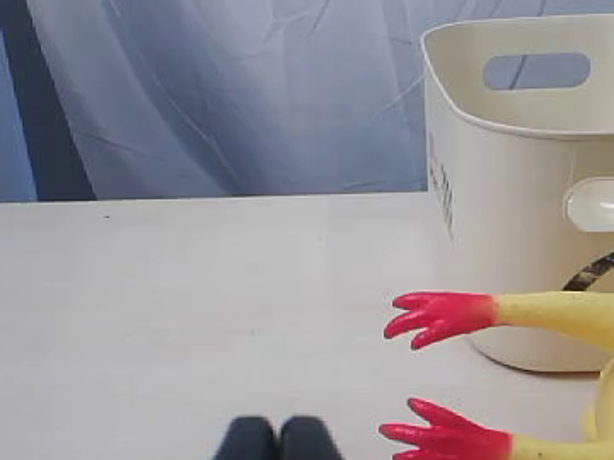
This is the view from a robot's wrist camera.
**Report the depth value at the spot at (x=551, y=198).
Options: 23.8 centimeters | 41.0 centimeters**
41.0 centimeters

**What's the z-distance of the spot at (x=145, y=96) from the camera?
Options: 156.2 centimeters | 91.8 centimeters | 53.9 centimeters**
91.8 centimeters

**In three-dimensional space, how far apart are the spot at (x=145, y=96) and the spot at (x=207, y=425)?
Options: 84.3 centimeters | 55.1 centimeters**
55.1 centimeters

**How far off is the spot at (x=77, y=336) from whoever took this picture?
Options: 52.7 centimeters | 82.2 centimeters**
52.7 centimeters

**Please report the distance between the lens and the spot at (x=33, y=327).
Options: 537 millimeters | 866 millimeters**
537 millimeters

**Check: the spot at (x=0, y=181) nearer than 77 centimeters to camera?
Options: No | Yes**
No

